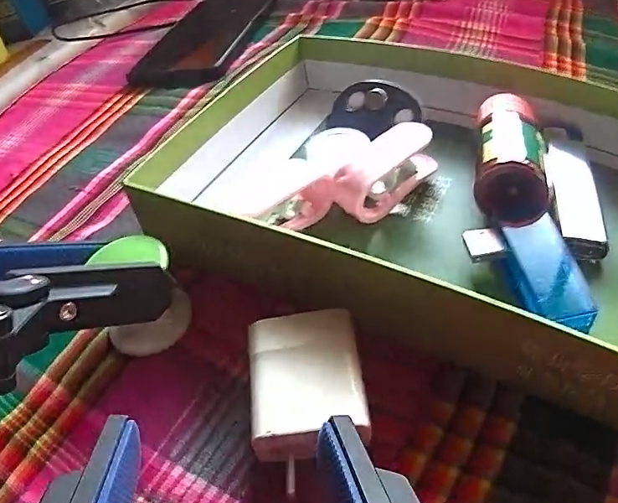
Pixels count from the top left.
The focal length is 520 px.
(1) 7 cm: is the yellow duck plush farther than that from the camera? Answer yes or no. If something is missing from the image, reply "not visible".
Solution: not visible
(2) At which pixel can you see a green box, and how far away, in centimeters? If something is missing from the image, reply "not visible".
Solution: 396,308, 15.5 cm
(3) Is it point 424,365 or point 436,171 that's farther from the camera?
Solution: point 436,171
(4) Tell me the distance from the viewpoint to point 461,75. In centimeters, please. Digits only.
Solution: 24.1
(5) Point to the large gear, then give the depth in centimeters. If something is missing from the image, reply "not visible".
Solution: not visible
